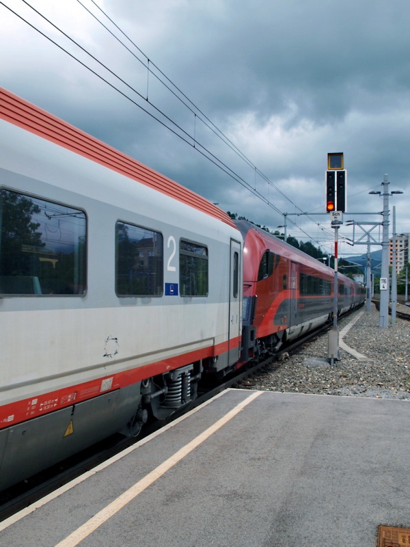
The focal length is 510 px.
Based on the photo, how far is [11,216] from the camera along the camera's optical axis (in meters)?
3.63

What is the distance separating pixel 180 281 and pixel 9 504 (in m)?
3.09

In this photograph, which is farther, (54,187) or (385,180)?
(385,180)

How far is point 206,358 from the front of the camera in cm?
794

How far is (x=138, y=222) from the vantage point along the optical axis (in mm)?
5320

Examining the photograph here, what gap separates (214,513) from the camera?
3.80 m

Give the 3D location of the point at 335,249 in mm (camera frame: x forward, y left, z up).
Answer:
(12148, -3109, 560)

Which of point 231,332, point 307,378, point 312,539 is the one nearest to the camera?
point 312,539

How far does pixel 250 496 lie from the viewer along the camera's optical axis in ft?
13.5

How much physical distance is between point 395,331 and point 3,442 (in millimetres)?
21292

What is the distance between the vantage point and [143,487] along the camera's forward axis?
167 inches

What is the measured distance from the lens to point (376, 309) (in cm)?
5584

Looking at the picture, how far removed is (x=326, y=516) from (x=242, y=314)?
20.3 ft

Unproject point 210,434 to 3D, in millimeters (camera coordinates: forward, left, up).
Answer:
(5781, -58, -1819)

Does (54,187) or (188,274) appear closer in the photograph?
(54,187)

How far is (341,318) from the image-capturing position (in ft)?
117

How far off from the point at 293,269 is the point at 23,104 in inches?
451

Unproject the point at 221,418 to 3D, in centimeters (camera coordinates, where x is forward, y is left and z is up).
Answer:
(650, -21, -184)

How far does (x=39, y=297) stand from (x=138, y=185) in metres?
2.06

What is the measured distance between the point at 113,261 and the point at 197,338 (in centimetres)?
259

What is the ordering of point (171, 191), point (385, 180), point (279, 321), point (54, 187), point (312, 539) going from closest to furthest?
point (312, 539) → point (54, 187) → point (171, 191) → point (279, 321) → point (385, 180)

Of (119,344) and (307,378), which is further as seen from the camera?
(307,378)

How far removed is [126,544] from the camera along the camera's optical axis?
3320 millimetres
